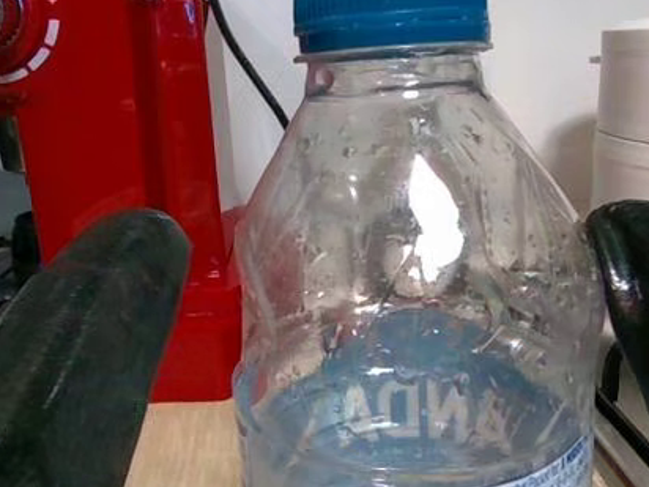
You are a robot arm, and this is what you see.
| 3D dist the surface at (222, 180) to the surface at (95, 0) | 14.4 cm |
| the surface at (222, 180) depth (from camera) | 42.6 cm |
| true distance the surface at (468, 349) to the surface at (457, 189) | 2.2 cm |
